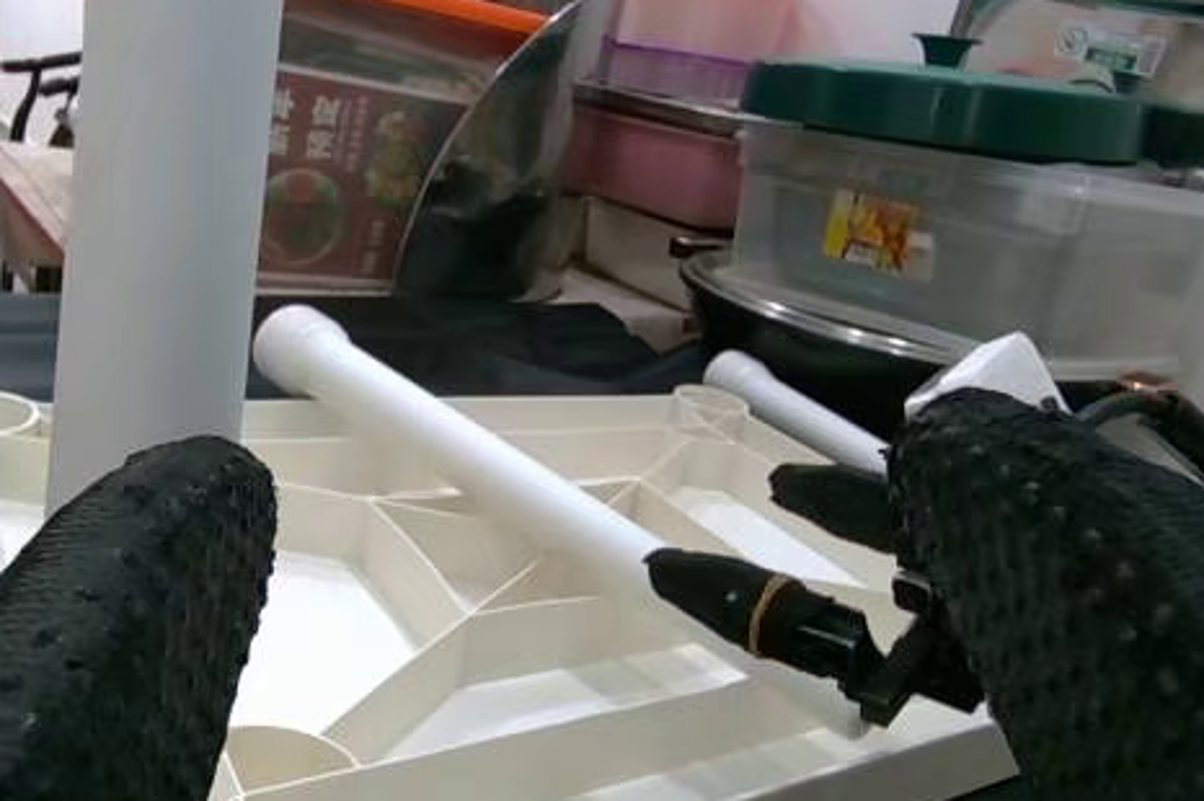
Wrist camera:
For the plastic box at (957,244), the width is 0.136 metres.
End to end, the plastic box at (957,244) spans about 0.375 metres.
